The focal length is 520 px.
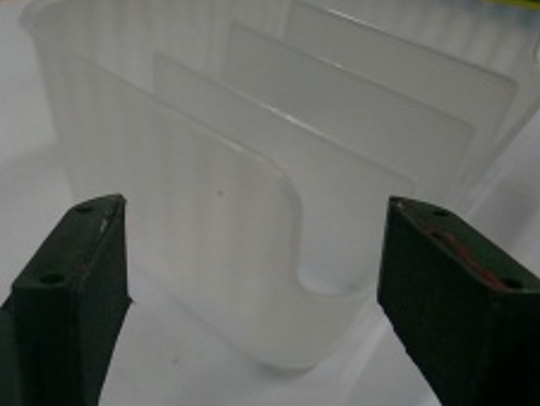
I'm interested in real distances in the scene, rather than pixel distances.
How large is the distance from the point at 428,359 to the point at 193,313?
0.411 ft

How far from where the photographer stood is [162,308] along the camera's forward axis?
0.197 m

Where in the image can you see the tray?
(272,145)

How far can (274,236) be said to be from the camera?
13.8 centimetres

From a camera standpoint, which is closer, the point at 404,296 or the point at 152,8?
the point at 404,296

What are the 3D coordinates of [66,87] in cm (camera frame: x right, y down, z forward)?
(-7.0, -4.0, 17.2)

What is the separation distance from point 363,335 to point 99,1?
16.8 centimetres

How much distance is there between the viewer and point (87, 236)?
0.264 ft

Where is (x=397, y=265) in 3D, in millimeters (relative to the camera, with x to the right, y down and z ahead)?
(22, 11, 96)

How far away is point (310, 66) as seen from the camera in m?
0.252

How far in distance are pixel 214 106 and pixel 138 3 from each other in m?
0.056

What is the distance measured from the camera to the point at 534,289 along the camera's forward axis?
2.83 inches

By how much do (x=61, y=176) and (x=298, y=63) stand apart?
0.420 ft

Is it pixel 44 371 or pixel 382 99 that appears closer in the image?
pixel 44 371

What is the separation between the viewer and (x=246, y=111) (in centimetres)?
21.0

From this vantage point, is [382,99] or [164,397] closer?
[164,397]

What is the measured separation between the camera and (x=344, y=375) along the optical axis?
0.623ft

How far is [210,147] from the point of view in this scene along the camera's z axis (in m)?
0.130
